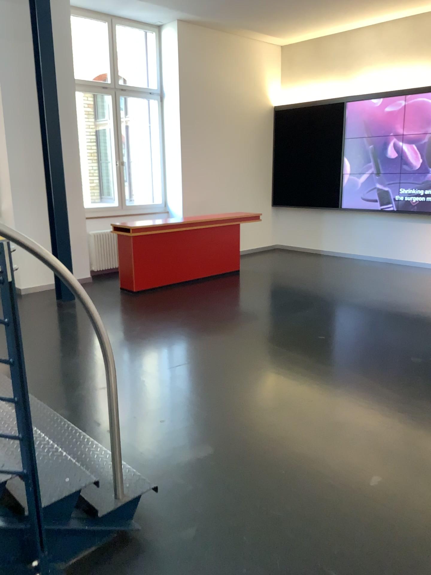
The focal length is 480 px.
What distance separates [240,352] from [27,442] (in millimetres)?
2753

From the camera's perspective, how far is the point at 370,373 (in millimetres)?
3818

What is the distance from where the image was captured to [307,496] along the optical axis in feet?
7.77

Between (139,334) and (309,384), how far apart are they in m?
1.77

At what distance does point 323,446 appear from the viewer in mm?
2791

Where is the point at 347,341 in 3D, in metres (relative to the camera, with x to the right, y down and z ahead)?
(1.25, 0.56, 4.49)

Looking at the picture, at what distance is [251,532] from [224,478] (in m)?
0.39

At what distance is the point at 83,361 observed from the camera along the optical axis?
4.18 metres

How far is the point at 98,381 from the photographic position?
3.74 m

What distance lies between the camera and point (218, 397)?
342 centimetres

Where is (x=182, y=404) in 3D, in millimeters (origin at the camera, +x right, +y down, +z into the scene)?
(-228, 855, 3332)

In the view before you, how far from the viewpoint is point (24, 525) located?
178cm

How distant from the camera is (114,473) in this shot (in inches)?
82.4

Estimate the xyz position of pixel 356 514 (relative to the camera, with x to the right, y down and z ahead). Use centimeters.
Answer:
(67, 109, 224)

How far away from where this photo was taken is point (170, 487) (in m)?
2.44

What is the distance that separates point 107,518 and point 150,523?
246mm

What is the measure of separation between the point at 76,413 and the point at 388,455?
1901mm
